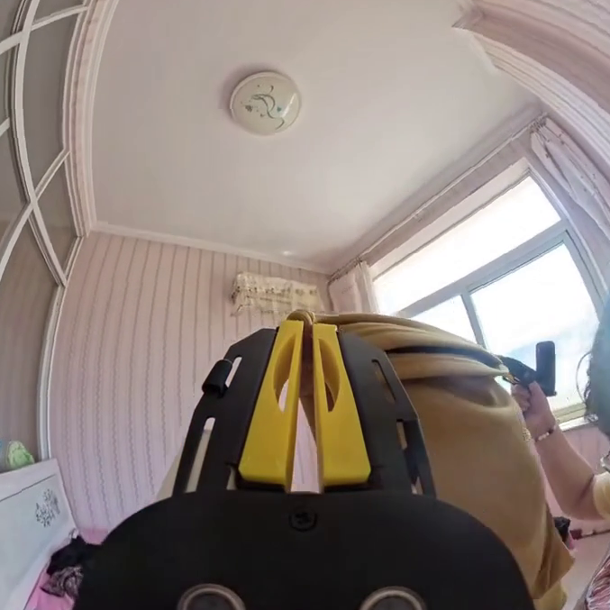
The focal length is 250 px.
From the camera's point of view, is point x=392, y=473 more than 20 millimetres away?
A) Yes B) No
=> A
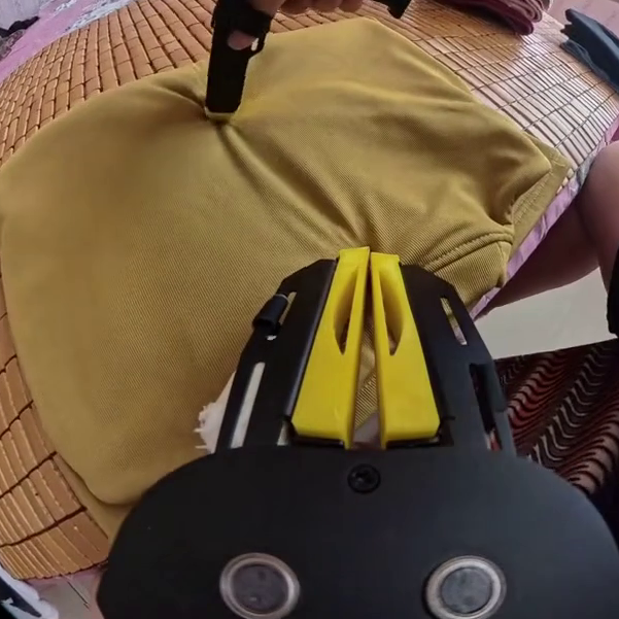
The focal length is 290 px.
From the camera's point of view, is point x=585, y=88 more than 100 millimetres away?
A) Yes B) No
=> A
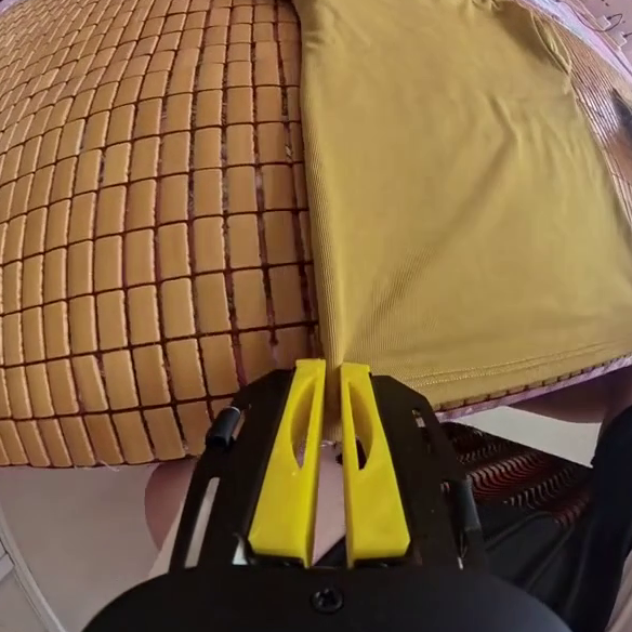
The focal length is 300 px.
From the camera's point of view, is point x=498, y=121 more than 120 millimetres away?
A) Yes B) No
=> A
